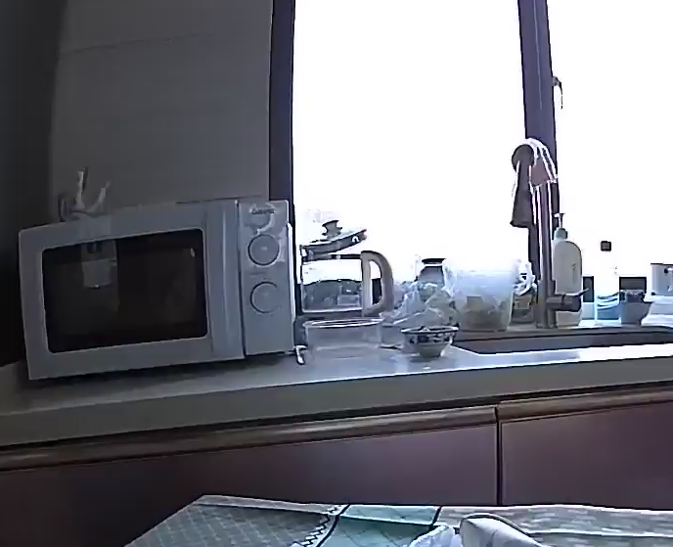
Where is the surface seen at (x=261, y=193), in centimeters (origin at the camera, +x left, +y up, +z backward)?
(17.0, 18.4, -134.5)

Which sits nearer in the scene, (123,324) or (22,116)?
(123,324)

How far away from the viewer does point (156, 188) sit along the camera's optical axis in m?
1.31

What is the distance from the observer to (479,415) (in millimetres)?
783

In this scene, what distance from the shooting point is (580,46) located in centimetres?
160.9

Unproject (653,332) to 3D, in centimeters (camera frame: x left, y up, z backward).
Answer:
(-74.9, -11.6, -128.4)

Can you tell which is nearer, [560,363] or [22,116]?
[560,363]

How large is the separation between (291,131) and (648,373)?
100.2 centimetres

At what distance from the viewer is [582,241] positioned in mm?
1417

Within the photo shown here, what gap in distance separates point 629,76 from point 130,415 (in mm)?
1659

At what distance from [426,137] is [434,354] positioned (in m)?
0.78

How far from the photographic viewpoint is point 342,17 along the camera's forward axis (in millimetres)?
1514

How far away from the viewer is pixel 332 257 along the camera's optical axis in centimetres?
128.4

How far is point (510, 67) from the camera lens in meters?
1.57

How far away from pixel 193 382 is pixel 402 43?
110.4 cm

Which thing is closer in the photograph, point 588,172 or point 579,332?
point 579,332

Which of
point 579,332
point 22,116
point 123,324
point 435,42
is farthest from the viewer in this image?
point 435,42

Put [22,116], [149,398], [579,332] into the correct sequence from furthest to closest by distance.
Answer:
[579,332] > [22,116] > [149,398]

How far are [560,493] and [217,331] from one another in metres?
0.58

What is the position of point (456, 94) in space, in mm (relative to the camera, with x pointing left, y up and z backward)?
(-297, 489, -1544)

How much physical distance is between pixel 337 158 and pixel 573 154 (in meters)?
0.66

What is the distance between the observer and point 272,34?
53.57 inches

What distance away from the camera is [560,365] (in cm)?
80.0
